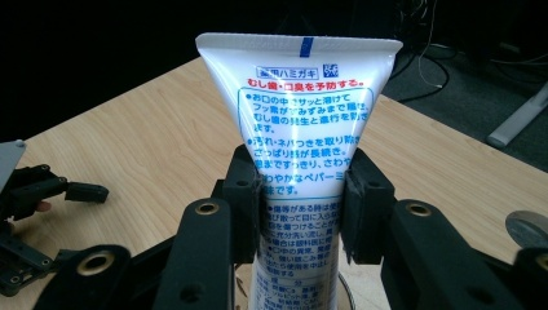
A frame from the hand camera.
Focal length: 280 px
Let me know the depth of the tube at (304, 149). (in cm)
The camera is separated from the tube at (304, 149) by 8.3 cm.
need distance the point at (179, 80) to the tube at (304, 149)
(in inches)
A straight line from the point at (179, 80) to the tube at (304, 149) would be 18.2 in long.
